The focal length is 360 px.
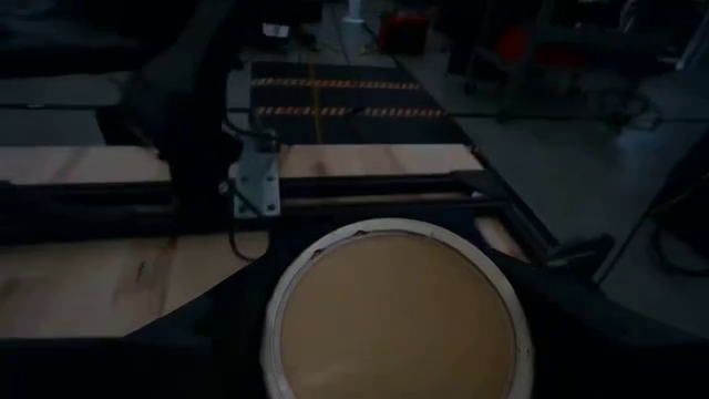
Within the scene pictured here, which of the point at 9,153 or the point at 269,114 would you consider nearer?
the point at 9,153

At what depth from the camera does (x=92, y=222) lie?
357 millimetres

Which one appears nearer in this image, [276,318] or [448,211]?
[276,318]

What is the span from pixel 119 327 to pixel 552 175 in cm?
234.8

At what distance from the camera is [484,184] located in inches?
19.33

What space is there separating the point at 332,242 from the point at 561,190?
2.306 meters

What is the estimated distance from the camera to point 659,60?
2.773 m

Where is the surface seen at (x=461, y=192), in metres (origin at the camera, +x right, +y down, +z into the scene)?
(0.139, -0.012, 0.489)

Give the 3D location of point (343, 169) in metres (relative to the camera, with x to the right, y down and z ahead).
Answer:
(-0.020, -0.046, 0.516)

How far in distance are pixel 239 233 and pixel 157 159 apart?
0.189 metres

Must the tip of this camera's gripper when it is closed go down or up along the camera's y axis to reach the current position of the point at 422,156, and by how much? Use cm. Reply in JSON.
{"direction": "up", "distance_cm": 8.8}

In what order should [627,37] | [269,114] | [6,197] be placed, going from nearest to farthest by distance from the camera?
[6,197] → [269,114] → [627,37]

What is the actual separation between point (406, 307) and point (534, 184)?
223.9 centimetres

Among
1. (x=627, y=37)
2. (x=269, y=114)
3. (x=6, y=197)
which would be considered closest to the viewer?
(x=6, y=197)

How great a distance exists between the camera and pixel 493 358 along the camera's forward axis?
0.076 metres

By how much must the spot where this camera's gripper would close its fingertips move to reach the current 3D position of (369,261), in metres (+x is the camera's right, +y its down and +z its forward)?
(-0.008, -0.004, -0.021)

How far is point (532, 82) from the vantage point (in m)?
3.028

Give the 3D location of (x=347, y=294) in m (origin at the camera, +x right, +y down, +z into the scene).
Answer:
(-0.002, 0.022, 0.084)

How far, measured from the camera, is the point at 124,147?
49.7 cm

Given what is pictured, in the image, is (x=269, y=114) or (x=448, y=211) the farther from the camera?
(x=269, y=114)

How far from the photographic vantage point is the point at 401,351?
0.257 feet

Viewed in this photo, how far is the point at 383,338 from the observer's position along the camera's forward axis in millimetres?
80

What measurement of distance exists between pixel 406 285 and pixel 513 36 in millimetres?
2959

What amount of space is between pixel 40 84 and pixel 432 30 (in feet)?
10.585

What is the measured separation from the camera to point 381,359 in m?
0.077

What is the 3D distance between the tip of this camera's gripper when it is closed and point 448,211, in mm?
311

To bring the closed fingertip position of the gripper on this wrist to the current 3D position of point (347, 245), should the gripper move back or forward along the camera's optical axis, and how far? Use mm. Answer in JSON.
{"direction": "back", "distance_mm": 19}
